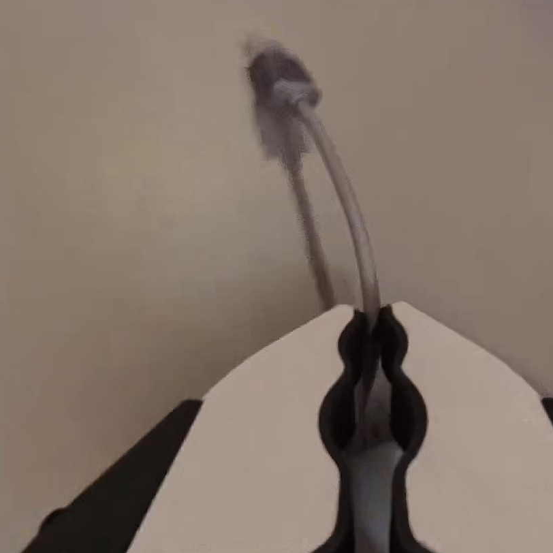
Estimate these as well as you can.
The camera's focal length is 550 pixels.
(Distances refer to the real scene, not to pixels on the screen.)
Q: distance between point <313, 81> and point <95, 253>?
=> 3.5 inches
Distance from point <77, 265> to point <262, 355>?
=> 3.4 inches
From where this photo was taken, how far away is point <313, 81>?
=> 7.6 inches
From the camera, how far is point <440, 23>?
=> 8.1 inches
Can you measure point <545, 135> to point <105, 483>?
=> 7.7 inches
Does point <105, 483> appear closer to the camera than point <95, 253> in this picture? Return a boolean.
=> true
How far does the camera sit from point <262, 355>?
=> 4.2 inches
